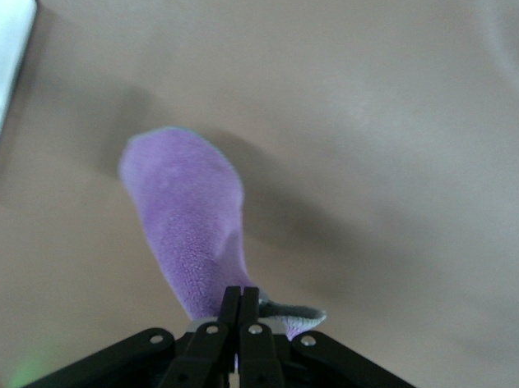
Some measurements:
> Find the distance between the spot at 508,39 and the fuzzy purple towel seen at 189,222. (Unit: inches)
roughly 18.2 inches
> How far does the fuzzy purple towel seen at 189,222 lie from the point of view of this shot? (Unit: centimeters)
Close to 17.3 centimeters.
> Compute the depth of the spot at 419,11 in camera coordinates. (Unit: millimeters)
Estimated at 370 millimeters.
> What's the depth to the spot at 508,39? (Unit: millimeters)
The spot at 508,39 sits about 393 millimeters away.
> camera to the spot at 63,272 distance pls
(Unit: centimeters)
Around 46.0 centimeters.
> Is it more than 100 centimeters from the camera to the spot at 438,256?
no
